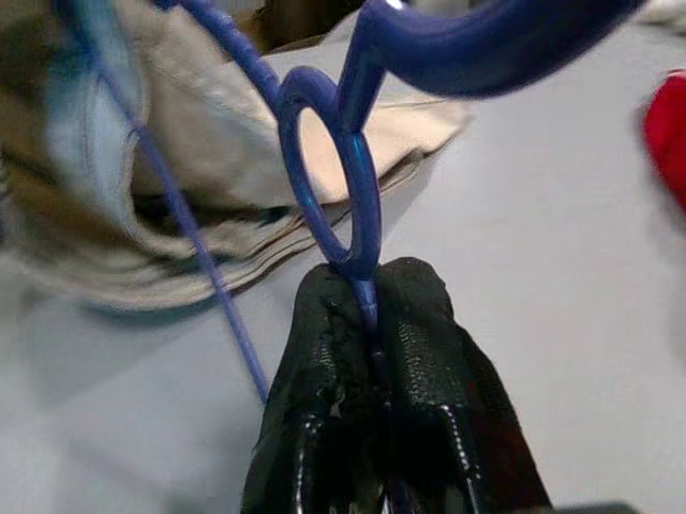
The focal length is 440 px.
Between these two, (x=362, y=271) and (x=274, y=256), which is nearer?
(x=362, y=271)

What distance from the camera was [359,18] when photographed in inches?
2.35

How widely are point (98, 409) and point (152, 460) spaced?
44 millimetres

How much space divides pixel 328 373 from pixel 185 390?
16.4 cm

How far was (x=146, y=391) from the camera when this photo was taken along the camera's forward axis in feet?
0.668

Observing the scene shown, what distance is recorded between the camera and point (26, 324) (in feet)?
0.804

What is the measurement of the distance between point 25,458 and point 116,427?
1.51 inches

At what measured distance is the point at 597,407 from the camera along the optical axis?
0.543 feet

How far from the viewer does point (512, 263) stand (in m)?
0.232

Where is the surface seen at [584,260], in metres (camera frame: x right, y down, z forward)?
(0.126, 0.005, 0.226)

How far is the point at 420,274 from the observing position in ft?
0.267

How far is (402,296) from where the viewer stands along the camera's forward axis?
2.94 inches

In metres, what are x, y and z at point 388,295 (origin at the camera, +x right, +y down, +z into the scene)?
(0.008, 0.008, 0.076)

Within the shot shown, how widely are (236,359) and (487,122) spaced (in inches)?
11.06

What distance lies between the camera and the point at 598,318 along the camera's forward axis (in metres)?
0.197

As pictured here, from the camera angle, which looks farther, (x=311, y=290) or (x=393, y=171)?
(x=393, y=171)

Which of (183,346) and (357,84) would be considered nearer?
(357,84)
